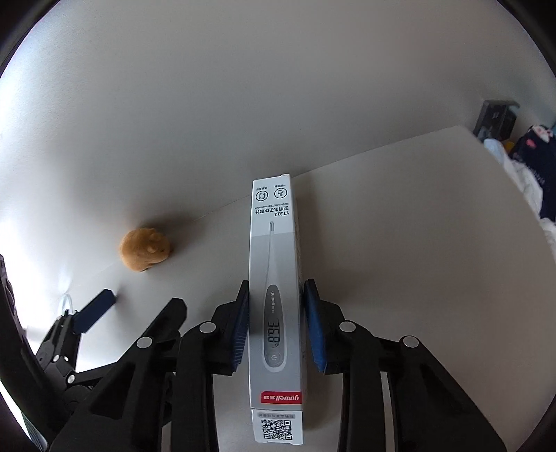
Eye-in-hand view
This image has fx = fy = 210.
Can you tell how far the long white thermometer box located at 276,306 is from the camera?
Looks like 11.0 cm.
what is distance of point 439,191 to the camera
14.7 cm or so.
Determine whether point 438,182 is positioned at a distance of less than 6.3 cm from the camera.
nope
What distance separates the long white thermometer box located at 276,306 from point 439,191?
~16.6 cm
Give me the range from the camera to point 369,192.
16.2 cm, roughly.
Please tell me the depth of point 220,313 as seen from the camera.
I'd say 9.3 cm.
